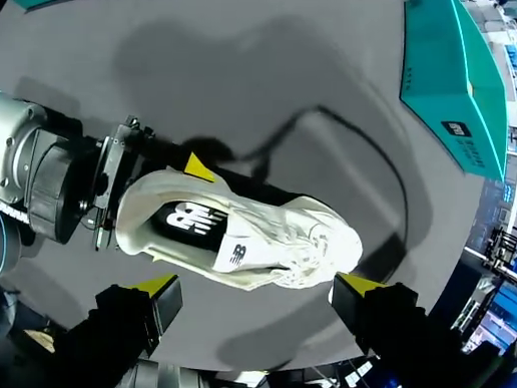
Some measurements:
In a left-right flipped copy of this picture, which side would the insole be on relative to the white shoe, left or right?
right
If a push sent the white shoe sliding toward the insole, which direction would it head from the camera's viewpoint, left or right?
left
